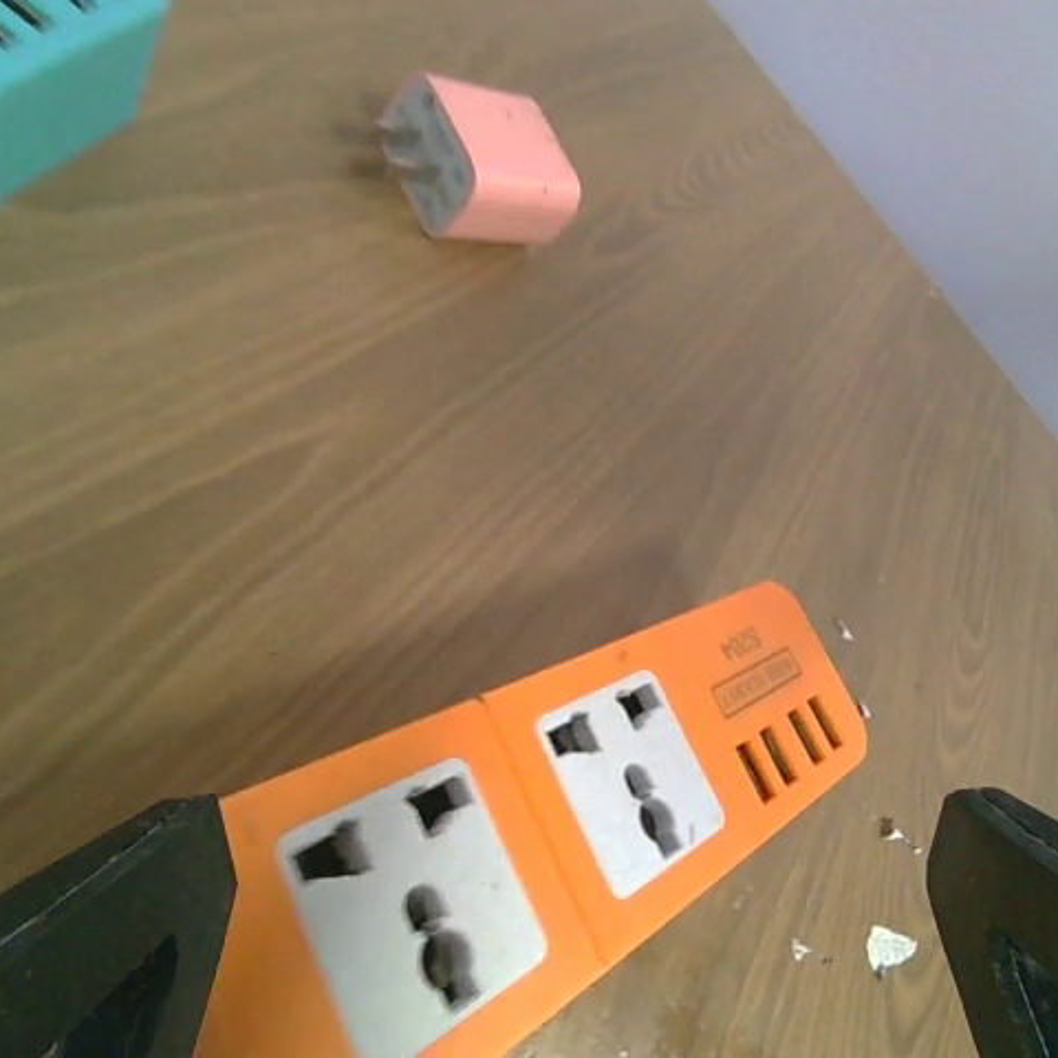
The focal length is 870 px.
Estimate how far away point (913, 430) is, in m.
0.40
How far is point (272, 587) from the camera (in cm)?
16.5
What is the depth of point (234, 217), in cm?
20.1
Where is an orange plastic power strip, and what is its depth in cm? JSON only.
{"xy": [741, 671], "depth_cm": 19.2}
